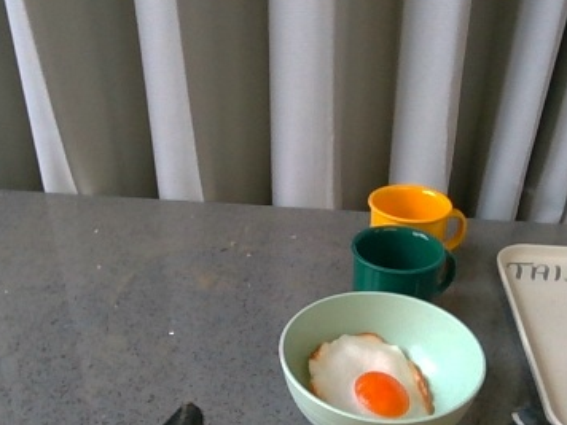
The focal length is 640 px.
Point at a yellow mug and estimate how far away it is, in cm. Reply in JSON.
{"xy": [413, 206], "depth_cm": 61.3}
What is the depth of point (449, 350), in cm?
43.8
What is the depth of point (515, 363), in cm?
48.8
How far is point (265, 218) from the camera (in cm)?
69.1
